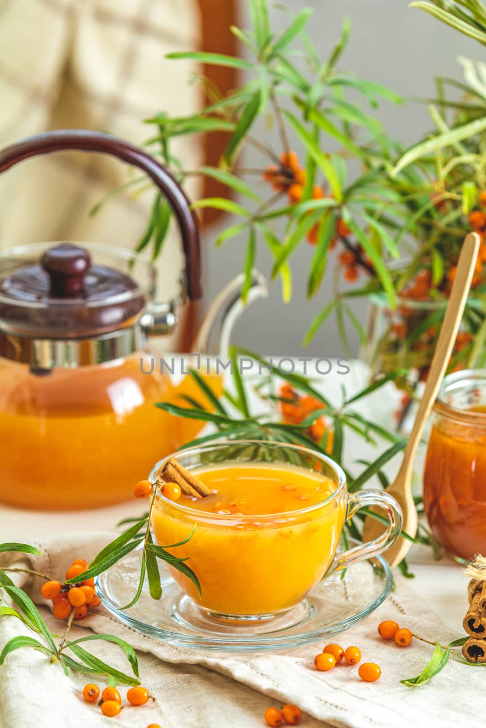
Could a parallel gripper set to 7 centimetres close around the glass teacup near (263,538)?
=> No.
